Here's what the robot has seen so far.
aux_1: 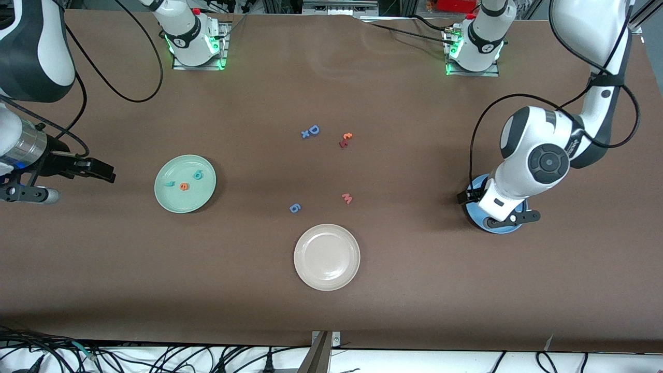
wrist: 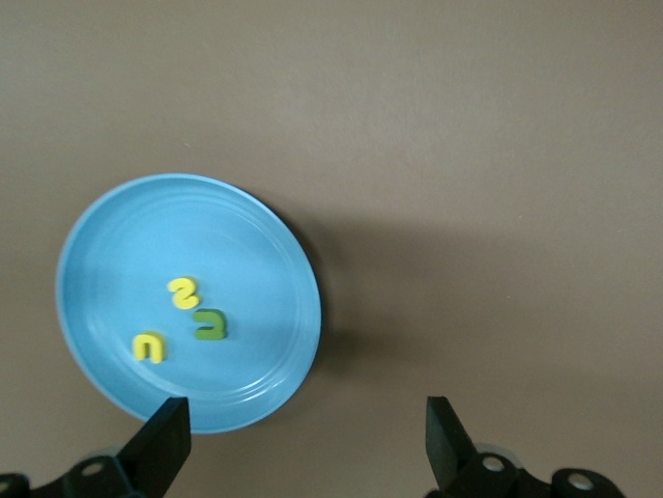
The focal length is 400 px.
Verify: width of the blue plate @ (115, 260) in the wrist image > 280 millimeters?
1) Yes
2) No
2) No
